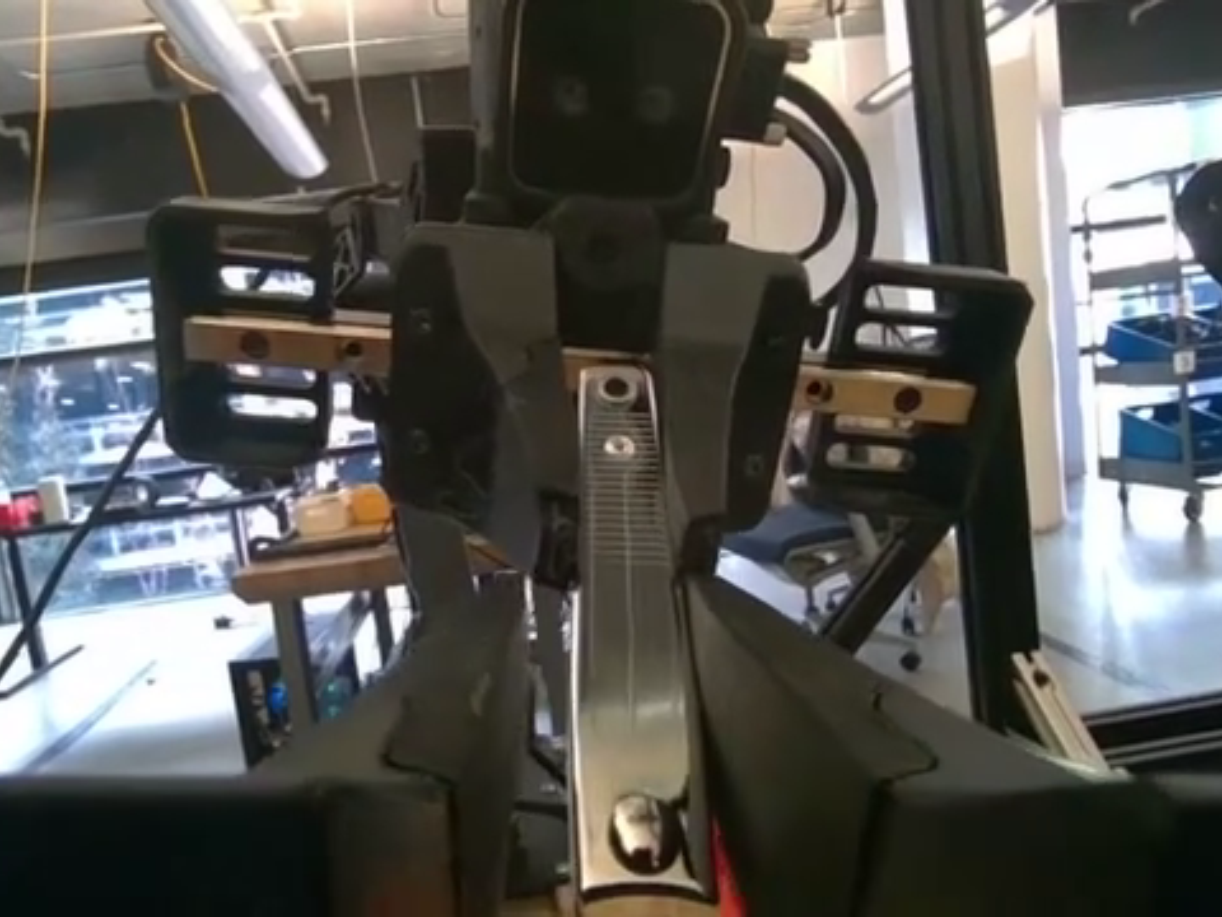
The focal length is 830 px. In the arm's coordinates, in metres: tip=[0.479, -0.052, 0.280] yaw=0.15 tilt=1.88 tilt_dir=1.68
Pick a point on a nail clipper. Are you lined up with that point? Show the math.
Nail clipper: at (607, 587)
Spot straight below the gripper: (618, 609)
Gap right in the picture ≈ -0.001 m
Gap up in the picture ≈ -0.006 m (measured in the arm's xy plane; from this camera angle, the point appears above the landing spot)
Picture right, in the arm's axes = (cos(yaw), sin(yaw)) = (cos(0.15), sin(0.15)) = (0.989, 0.149)
Picture up, in the arm's axes = (-sin(yaw), cos(yaw)) = (-0.149, 0.989)
Move = gap right × picture right + gap up × picture up = -0.001 × (0.989, 0.149) + (-0.006) × (-0.149, 0.989) = (0.000, -0.006) m
Goal = tip + move = (0.479, -0.052) + (0.000, -0.006) = (0.479, -0.058) m
Length of the move = √(0.000² + (-0.006)²) = 0.006 m
Lined up (within 0.02 m)? 0.006 < 0.02, so yes
